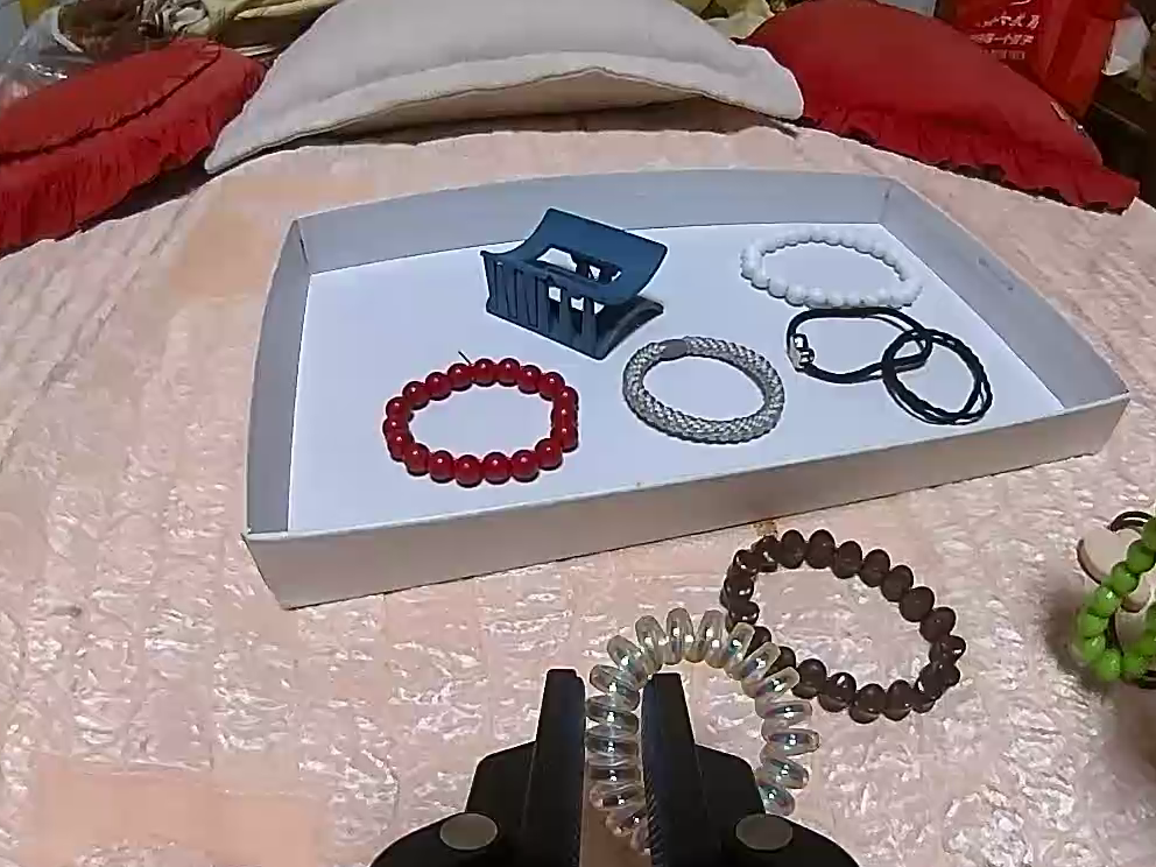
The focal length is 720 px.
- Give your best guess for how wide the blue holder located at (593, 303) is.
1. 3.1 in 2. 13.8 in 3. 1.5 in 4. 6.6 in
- 1.
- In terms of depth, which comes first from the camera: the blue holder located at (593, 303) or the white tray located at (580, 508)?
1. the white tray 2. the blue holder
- 1.
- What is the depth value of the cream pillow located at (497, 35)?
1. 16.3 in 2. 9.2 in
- 1.
